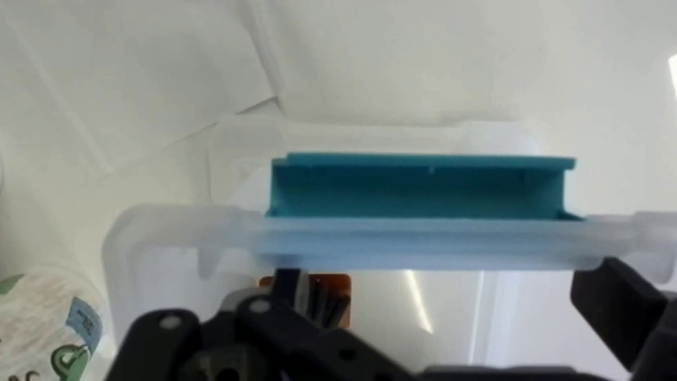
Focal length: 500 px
* **sensor-to-point at x=619, y=266 distance:** 13.5 cm
* **measured depth of the point at x=55, y=8:** 23.1 cm
* **3D distance between the point at x=508, y=20 and the point at x=375, y=114:** 7.5 cm
* **the point at x=232, y=99 to the point at x=524, y=202 depth separation:** 8.7 cm
* **the point at x=508, y=20 z distance from camera:** 23.2 cm
* **sensor-to-point at x=591, y=105 distance:** 24.5 cm
* **the point at x=375, y=114 depth:** 24.7 cm
